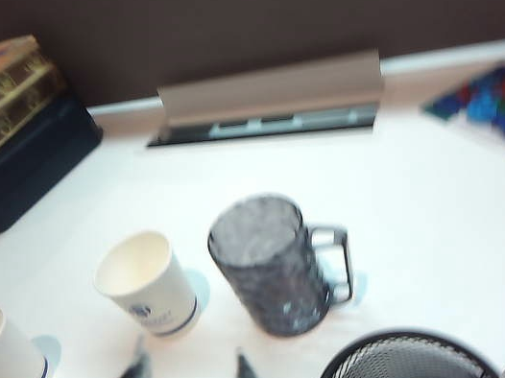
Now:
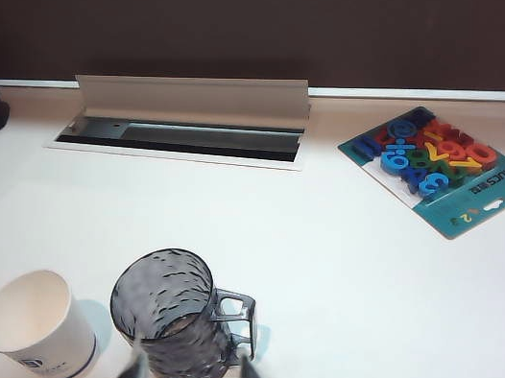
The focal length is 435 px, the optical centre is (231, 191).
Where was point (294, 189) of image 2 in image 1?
[376, 152]
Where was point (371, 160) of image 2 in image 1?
[455, 114]
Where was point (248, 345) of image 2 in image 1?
[345, 288]
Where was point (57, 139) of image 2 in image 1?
[146, 147]
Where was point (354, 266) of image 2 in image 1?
[450, 209]
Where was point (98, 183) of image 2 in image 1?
[185, 175]
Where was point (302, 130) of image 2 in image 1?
[378, 101]
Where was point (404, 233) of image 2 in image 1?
[502, 173]
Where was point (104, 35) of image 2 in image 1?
[180, 48]
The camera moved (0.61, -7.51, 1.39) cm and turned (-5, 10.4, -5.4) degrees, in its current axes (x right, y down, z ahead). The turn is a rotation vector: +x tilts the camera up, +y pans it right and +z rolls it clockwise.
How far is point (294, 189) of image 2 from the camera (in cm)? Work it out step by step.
Match in image 1: (376, 152)
Lens distortion: small
Corrected for the turn = (376, 152) rotated by (5, -10.4, 5.4) degrees = (298, 126)
Shift in y = 126 - 189 = -63 px
Pixels from centre = 126 - 191 = -65 px
Depth = (focal length × move down - pixels from centre × move ahead) / shift = (435 × (-7.51) - (-65) × 1.39) / (-63) = (-3266.85 - (-90.35)) / (-63) = -3176.5 / (-63) = 50.4 cm
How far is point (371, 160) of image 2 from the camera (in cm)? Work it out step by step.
Match in image 1: (455, 114)
Lens distortion: small
Corrected for the turn = (455, 114) rotated by (5, -10.4, 5.4) degrees = (373, 98)
Shift in y = 98 - 160 = -62 px
Pixels from centre = 98 - 191 = -93 px
Depth = (focal length × move down - pixels from centre × move ahead) / shift = (435 × (-7.51) - (-93) × 1.39) / (-62) = (-3266.85 - (-129.27)) / (-62) = -3137.58 / (-62) = 50.6 cm
